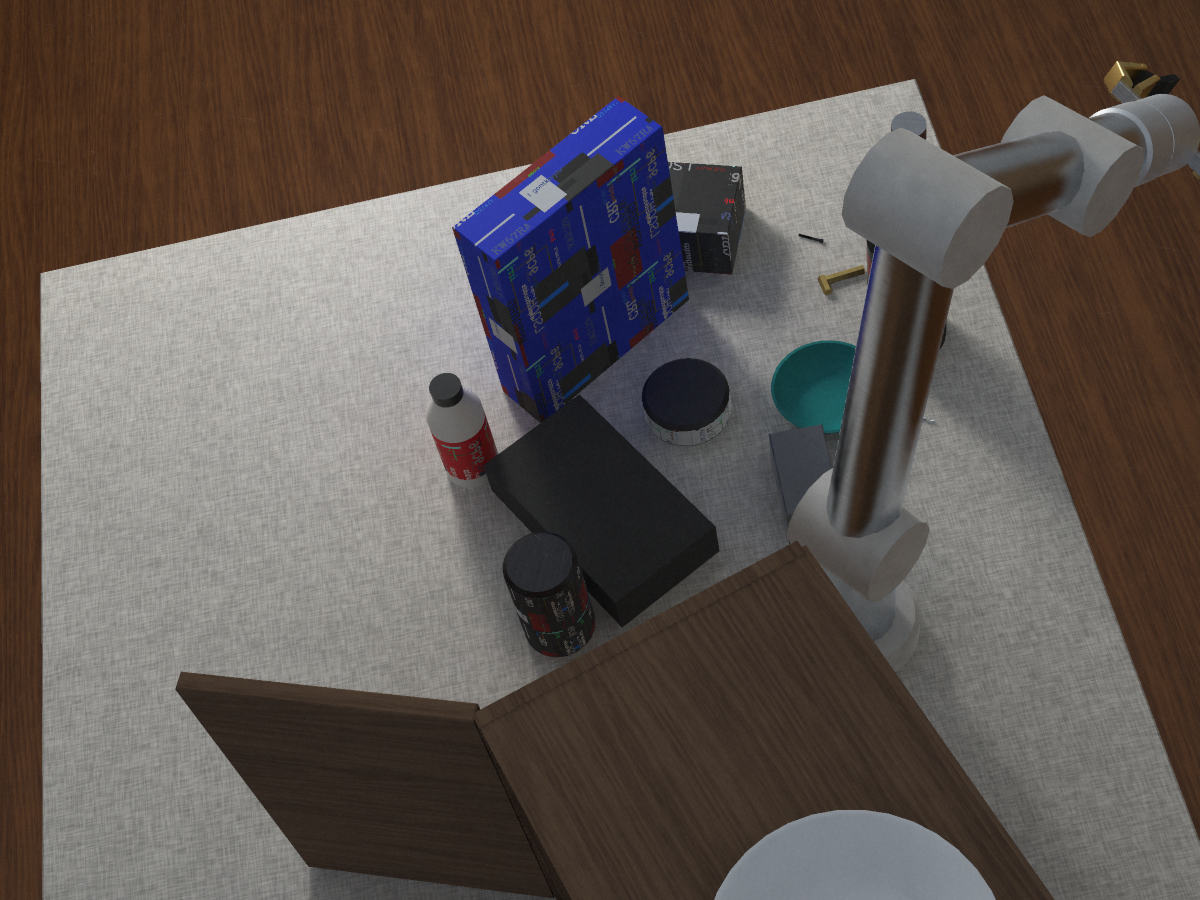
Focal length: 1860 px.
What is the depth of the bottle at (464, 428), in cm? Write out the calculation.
Real span ~ 5.2 cm
Endpoints: (433, 438), (487, 421)
Apparent span = sqrt((487 - 433)**2 + (438 - 421)**2) = 57 px
Distance from the camera = focal length * real span / apparent span = 1860 * 5.2 / 57 = 169.7 cm
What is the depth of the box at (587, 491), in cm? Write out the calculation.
Real span ~ 20.8 cm
Endpoints: (530, 430), (675, 584)
Apparent span = sqrt((675 - 530)**2 + (584 - 430)**2) = 212 px
Distance from the camera = focal length * real span / apparent span = 1860 * 20.8 / 212 = 182.5 cm
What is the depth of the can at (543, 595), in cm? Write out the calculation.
Real span ~ 6.2 cm
Endpoints: (515, 605), (584, 583)
Apparent span = sqrt((584 - 515)**2 + (605 - 583)**2) = 72 px
Distance from the camera = focal length * real span / apparent span = 1860 * 6.2 / 72 = 160.2 cm
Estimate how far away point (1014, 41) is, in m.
3.213
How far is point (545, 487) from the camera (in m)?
1.740
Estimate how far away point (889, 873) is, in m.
1.167
